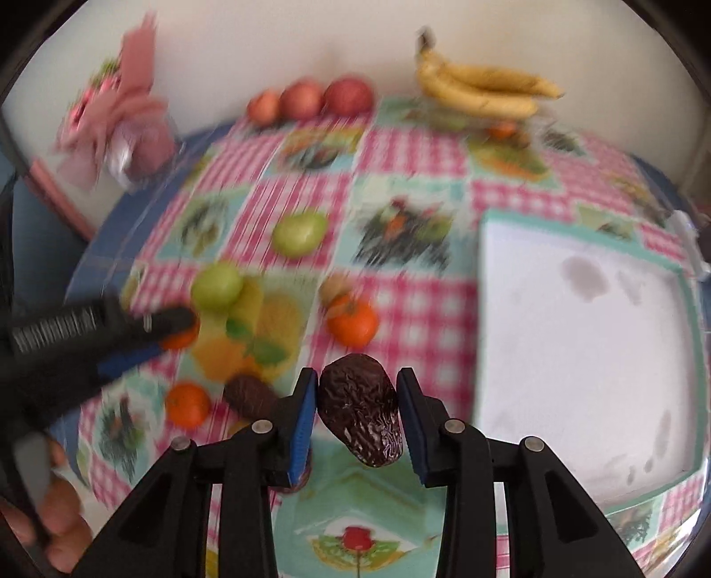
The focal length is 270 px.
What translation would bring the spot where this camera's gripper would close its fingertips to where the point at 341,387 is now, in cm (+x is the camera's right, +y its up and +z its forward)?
(-0.7, 0.1, -1.4)

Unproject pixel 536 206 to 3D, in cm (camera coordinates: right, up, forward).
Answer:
(18.5, 10.1, 21.9)

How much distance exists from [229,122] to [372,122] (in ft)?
1.119

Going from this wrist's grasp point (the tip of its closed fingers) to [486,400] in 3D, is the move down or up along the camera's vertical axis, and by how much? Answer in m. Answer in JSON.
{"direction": "down", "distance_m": 0.027}

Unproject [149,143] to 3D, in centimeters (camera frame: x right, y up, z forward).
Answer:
(-38.5, 30.5, 33.4)

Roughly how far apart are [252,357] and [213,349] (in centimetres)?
4.2

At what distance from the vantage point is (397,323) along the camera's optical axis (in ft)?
0.643

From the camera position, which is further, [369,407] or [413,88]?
[413,88]

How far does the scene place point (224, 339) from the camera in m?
0.212

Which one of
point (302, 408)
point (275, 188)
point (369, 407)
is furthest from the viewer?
point (275, 188)

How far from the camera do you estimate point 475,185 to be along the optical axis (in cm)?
24.1

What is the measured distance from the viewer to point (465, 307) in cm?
19.3

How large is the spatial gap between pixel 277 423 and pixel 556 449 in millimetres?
184

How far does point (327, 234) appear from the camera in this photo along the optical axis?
24.5 centimetres

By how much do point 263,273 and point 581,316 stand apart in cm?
28.1

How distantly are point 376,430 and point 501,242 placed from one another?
189 mm

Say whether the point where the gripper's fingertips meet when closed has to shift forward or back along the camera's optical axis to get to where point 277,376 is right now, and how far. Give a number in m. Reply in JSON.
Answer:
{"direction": "forward", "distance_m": 0.062}

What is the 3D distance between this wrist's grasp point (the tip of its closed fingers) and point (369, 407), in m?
0.021

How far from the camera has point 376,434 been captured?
0.107 metres

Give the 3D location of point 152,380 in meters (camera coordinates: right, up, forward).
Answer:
(-0.196, -0.073, 0.204)

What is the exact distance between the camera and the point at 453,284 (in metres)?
0.202

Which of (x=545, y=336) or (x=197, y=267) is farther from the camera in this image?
(x=197, y=267)

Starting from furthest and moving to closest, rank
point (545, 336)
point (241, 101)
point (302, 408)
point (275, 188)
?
point (241, 101) → point (275, 188) → point (545, 336) → point (302, 408)

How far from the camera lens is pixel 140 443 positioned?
173 millimetres

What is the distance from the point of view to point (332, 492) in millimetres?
148

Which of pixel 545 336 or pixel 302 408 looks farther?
pixel 545 336

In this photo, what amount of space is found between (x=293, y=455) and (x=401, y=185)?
0.258m
